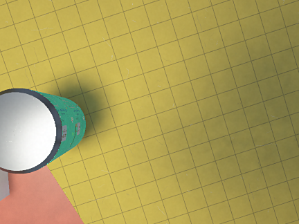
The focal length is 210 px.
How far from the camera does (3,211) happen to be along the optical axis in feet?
0.865

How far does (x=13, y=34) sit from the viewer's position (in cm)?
26.7

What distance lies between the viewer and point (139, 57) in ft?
0.936

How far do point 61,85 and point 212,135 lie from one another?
8.58 inches

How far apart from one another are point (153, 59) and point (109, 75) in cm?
6.4

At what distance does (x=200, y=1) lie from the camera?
0.295 metres

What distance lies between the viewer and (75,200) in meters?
0.275

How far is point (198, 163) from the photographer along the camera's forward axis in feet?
0.962

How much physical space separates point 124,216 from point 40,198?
0.117m

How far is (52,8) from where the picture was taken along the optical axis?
0.896 feet

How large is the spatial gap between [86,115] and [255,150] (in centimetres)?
23.7

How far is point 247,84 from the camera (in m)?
0.301

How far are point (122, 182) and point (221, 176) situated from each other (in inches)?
5.37

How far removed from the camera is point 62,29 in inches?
10.81

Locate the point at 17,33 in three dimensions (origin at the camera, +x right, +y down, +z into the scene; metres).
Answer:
(-0.177, -0.105, 0.268)

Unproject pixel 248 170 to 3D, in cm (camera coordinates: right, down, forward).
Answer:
(13.6, 8.2, 30.0)

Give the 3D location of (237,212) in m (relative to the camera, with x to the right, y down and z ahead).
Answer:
(0.122, 0.141, 0.299)
